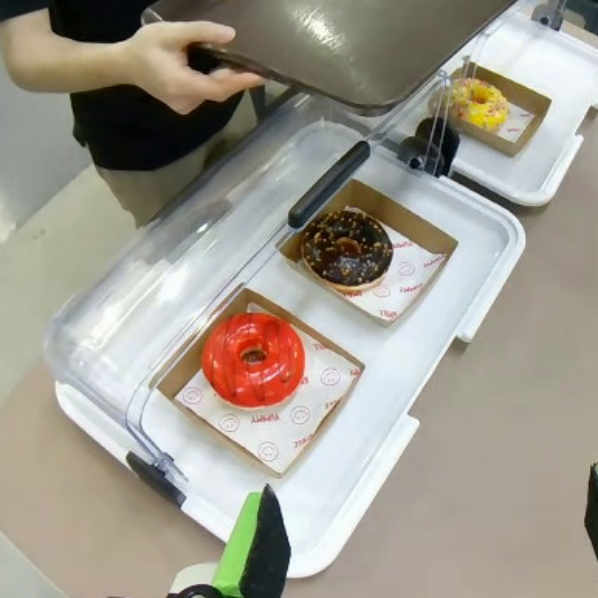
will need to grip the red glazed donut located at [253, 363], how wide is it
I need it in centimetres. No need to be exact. 9 cm.
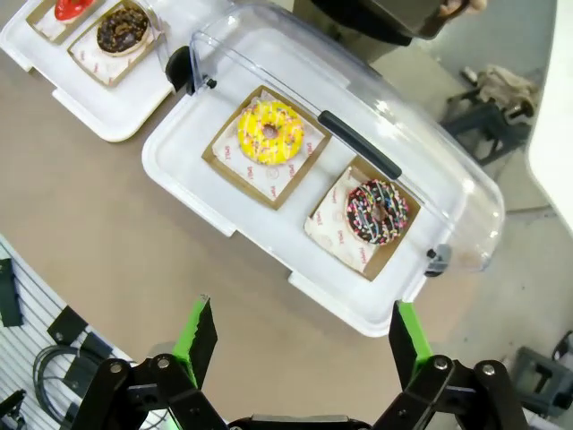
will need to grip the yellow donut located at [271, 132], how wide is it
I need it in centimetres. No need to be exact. 9 cm.
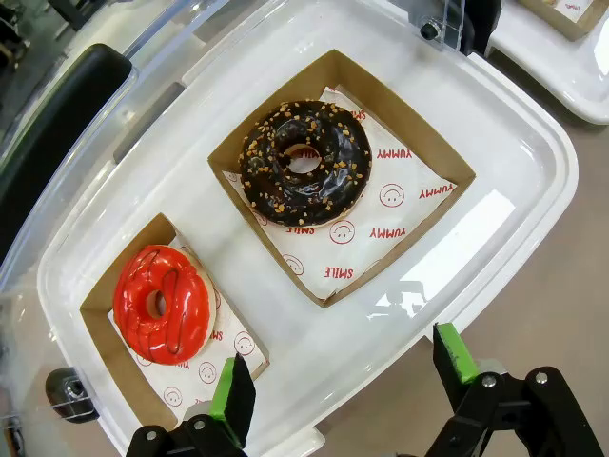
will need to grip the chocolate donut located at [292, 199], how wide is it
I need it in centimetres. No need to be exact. 9 cm.
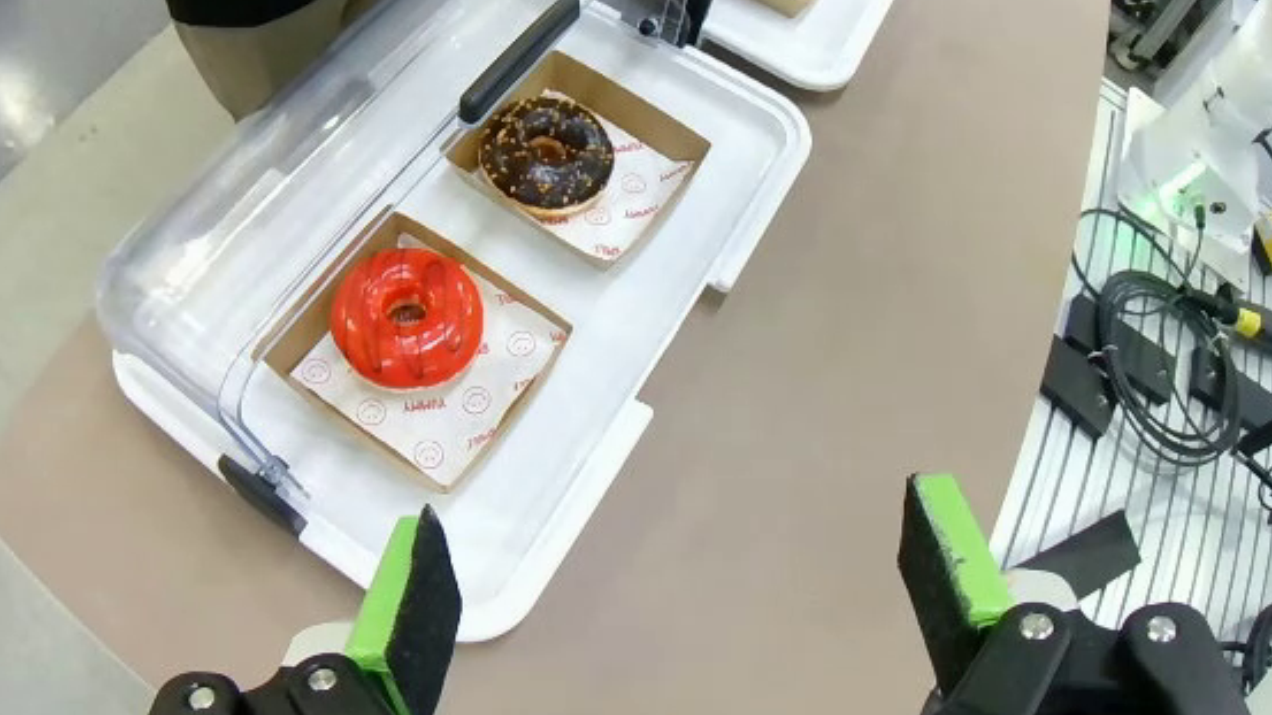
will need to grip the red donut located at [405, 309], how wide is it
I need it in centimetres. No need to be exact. 9 cm.
